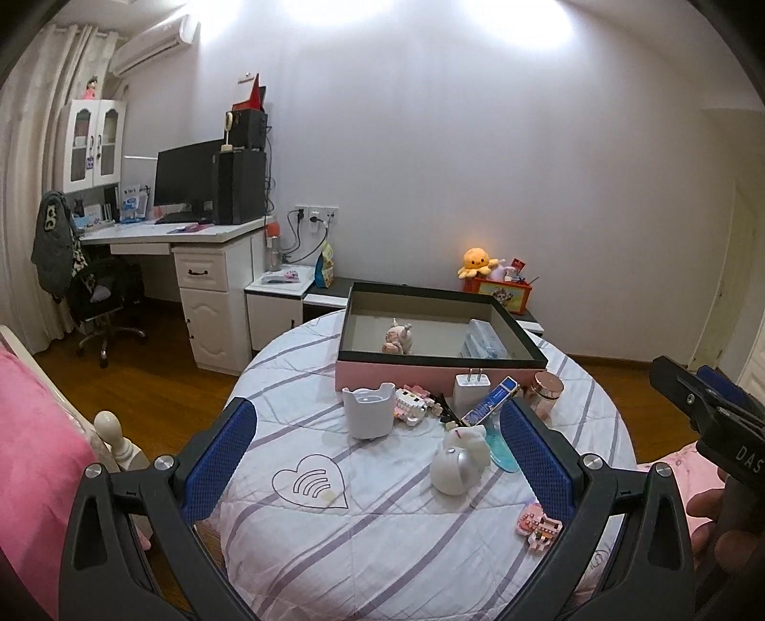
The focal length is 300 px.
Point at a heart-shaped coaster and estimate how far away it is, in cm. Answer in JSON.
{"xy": [311, 485], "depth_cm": 22.6}
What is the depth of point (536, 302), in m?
1.606
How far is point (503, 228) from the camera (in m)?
1.457
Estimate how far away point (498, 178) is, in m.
1.346
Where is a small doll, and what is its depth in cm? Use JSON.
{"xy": [399, 337], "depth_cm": 40.8}
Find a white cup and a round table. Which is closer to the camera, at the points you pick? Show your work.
White cup: pixel (368, 411), depth ≈ 27.6 cm
Round table: pixel (383, 550), depth ≈ 17.5 cm
Comparison: 17.5 < 27.6
Answer: round table
